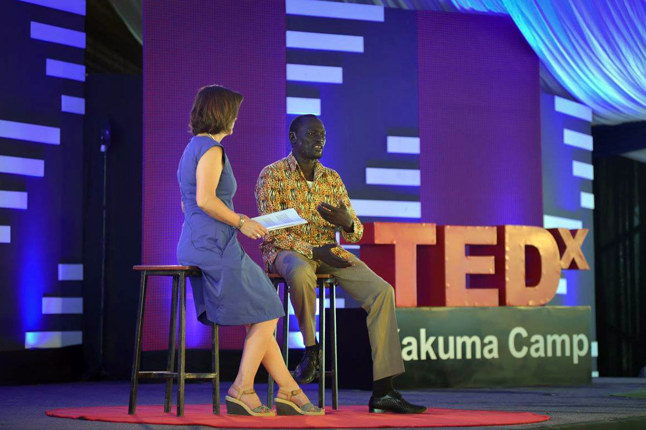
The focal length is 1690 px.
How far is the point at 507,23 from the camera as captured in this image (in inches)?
544

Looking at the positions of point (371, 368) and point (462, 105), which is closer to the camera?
point (371, 368)

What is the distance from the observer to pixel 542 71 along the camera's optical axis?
14.1 metres

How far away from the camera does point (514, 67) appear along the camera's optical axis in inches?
544

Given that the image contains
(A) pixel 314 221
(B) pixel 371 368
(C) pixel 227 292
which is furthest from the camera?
(B) pixel 371 368

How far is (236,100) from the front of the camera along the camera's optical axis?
21.9 feet

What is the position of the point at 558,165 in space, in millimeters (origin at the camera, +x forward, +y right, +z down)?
(14535, 2023, -423)

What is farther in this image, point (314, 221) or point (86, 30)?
point (86, 30)

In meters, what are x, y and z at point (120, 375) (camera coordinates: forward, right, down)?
(12.98, -1.55, 1.23)

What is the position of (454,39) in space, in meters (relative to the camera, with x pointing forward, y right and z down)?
(13.53, 1.05, -1.40)

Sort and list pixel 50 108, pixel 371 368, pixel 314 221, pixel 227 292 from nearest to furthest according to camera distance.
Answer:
1. pixel 227 292
2. pixel 314 221
3. pixel 371 368
4. pixel 50 108

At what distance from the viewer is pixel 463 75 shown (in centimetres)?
1353

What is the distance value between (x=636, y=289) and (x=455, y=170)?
4.90 meters

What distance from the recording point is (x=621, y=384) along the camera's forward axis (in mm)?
11911

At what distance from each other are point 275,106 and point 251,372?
20.8ft

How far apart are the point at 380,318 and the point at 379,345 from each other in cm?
12

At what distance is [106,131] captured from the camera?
1293 centimetres

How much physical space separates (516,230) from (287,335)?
14.5 feet

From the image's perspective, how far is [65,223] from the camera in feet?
41.7

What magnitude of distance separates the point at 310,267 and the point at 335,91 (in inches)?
231

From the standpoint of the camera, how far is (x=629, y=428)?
6.58 metres

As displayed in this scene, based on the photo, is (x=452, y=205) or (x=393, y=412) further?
(x=452, y=205)

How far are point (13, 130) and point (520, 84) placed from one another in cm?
428
